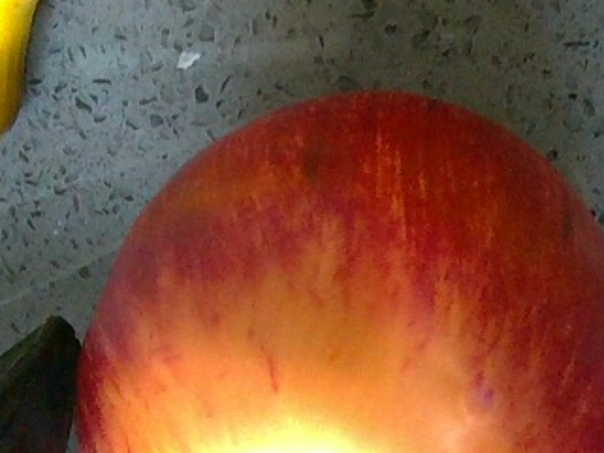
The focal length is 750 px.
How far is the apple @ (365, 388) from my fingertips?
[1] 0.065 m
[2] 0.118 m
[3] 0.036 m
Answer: 3
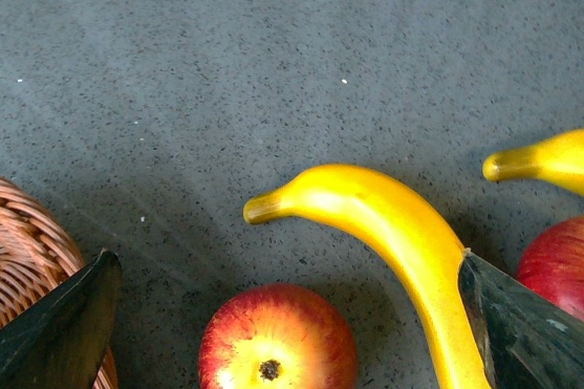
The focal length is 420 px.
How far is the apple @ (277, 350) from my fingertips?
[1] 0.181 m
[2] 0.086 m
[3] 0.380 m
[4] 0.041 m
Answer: 2
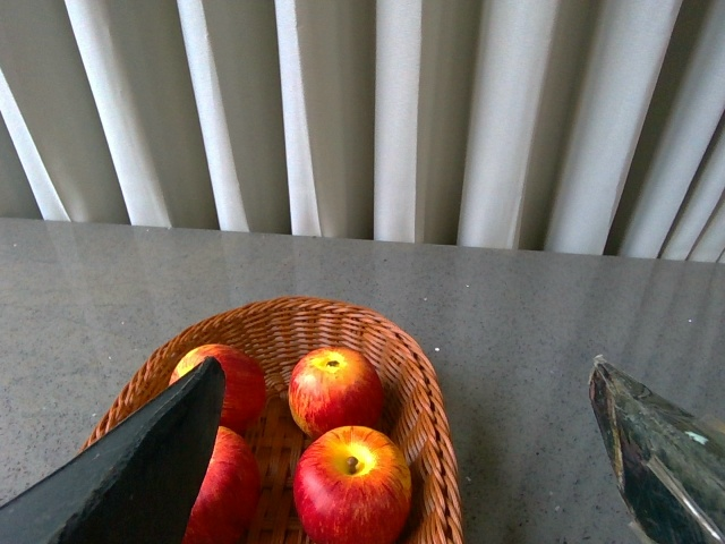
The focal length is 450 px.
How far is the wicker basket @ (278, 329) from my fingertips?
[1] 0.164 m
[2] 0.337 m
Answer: 2
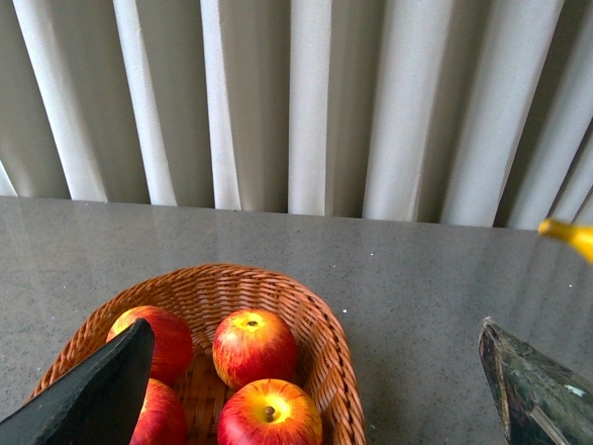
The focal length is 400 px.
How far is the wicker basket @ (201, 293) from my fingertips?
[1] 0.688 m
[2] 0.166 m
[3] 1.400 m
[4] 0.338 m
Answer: 4
